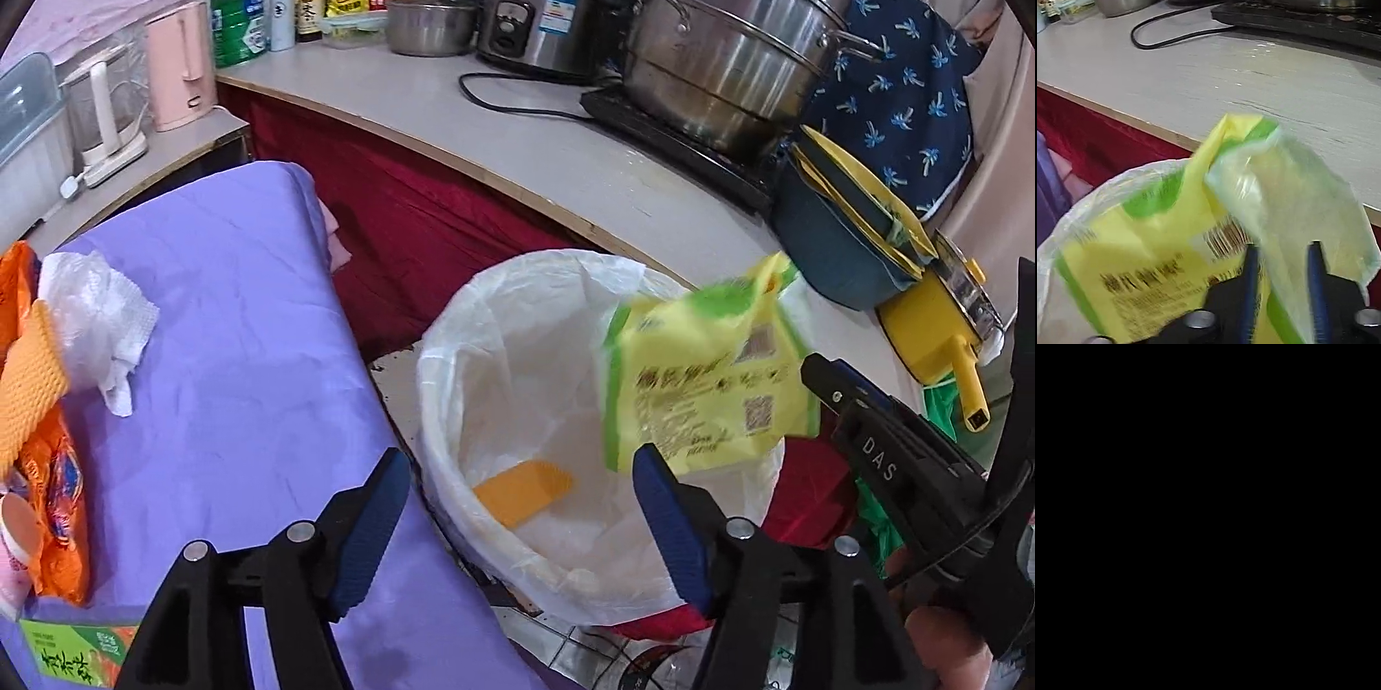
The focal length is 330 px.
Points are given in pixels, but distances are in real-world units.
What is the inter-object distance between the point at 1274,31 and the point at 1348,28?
0.138m

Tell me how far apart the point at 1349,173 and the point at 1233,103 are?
0.476 ft

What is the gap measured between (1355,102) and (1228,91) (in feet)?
0.437

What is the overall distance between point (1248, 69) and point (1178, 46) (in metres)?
0.150

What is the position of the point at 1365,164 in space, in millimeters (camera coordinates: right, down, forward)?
(120, -6, 238)

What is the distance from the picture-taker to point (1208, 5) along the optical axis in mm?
620

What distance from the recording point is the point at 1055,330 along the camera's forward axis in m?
0.234

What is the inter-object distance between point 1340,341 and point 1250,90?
12.11 inches

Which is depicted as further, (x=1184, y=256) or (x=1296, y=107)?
(x=1296, y=107)

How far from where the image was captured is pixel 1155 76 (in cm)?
41.8

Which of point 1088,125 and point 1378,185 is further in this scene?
point 1088,125

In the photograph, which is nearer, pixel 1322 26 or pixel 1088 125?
pixel 1322 26

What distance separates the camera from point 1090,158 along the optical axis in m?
0.833

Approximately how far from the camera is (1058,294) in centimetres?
25.3

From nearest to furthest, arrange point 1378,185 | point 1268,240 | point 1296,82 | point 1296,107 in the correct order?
point 1268,240 < point 1378,185 < point 1296,107 < point 1296,82

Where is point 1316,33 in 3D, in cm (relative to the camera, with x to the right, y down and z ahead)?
(12.5, -17.2, 37.0)

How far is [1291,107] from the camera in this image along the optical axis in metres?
0.310

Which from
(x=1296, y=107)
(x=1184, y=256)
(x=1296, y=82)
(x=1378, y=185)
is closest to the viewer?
(x=1184, y=256)

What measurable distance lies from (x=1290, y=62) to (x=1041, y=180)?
410 mm

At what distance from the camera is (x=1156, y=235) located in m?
0.161

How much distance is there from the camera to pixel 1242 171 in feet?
0.461

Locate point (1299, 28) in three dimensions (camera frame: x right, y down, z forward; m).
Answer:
(0.107, -0.181, 0.381)

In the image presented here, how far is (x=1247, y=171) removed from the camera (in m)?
0.140
